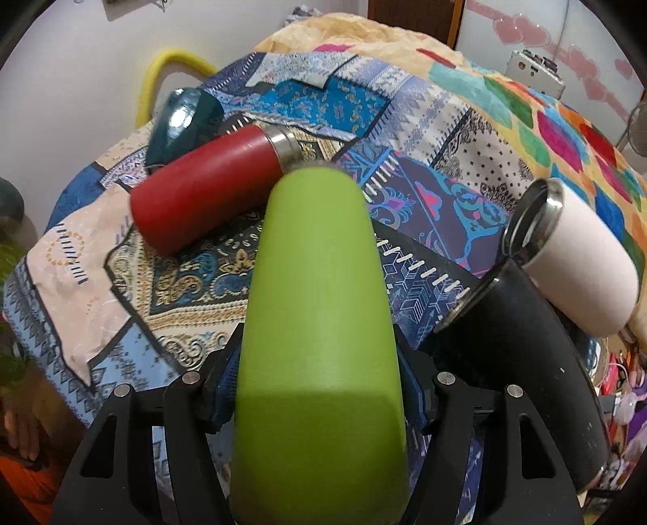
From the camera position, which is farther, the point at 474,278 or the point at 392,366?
the point at 474,278

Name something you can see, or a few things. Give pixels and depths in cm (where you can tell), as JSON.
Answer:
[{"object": "black cup", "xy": [521, 347], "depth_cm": 8.1}, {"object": "white cup", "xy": [578, 258]}, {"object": "lime green cup", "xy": [319, 323], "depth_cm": 7.9}]

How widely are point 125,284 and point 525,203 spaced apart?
32.8cm

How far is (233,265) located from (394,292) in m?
0.109

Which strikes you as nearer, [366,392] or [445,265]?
[366,392]

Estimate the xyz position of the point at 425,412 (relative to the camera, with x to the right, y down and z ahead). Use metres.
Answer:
(0.033, 0.044, 0.061)

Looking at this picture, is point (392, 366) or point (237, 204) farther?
point (237, 204)

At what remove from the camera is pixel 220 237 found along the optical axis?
0.582 feet

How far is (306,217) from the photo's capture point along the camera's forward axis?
0.113m

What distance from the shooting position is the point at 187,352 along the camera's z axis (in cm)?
13.8

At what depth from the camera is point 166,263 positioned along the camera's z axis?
16.9 centimetres

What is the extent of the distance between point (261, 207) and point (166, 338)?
120 mm

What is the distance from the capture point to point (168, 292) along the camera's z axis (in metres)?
0.159

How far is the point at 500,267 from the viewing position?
3.92 inches

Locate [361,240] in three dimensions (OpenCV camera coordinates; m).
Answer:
(0.020, -0.012, 0.110)

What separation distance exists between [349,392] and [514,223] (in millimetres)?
199

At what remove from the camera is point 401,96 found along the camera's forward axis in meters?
0.312

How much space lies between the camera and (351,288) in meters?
0.089
